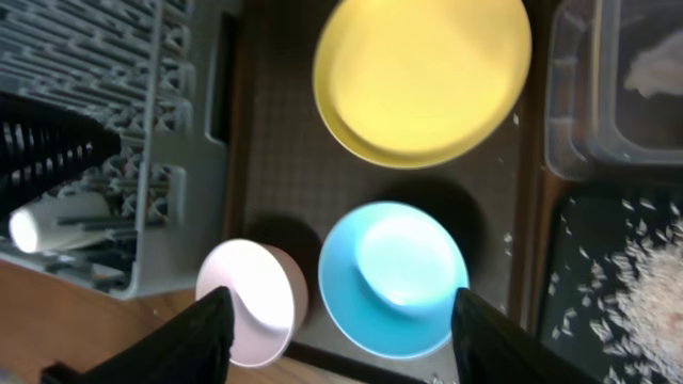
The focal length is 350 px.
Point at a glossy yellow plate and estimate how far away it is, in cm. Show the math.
Position in the image: (421, 69)
Edges: (314, 84), (523, 84)
Size in pixels = 523 − 314 = 209 px
Real size ≈ 18.1 cm
Depth = focal length × real size / size in pixels = 350 × 18.1 / 209 = 30.3 cm
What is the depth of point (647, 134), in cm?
22.9
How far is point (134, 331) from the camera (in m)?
0.468
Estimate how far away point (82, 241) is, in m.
0.441
